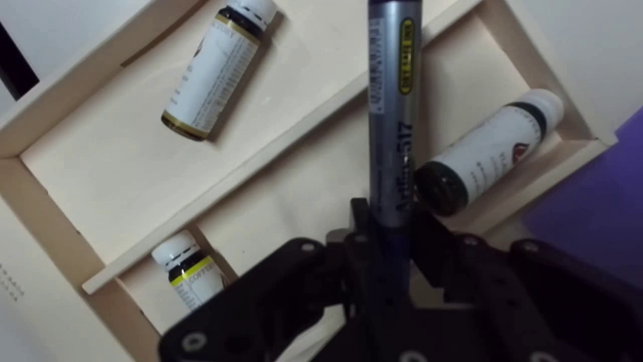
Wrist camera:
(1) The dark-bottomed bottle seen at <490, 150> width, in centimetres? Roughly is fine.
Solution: Around 2 centimetres.
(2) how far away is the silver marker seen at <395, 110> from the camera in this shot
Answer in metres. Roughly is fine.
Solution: Around 0.13 metres.
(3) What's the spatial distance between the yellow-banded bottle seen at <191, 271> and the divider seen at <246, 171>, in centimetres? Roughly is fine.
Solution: Around 6 centimetres.
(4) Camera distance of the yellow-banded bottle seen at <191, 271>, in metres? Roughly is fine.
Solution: Around 0.19 metres.
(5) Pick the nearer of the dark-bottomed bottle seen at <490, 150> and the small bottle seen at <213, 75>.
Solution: The dark-bottomed bottle.
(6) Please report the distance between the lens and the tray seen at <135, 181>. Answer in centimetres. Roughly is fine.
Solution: Around 21 centimetres.
